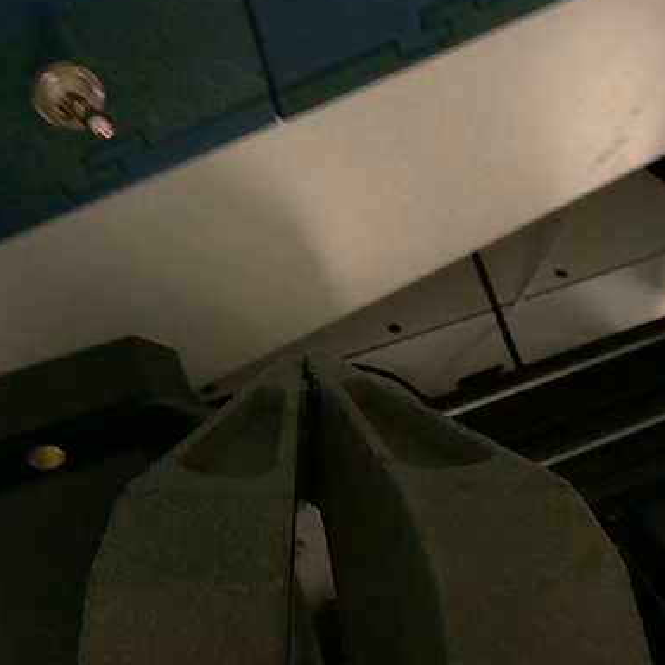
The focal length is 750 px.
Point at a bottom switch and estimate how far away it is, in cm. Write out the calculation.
Position in the image: (68, 99)
Edges: (33, 85), (104, 105)
Span in pixels = sqrt((104 - 33)**2 + (105 - 85)**2) = 74 px
True span ~ 1.8 cm
Distance from the camera = focal length * true span / span in pixels = 750 * 1.8 / 74 = 18.2 cm
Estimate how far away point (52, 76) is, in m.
0.180
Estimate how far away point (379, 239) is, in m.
0.373
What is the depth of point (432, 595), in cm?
6.9
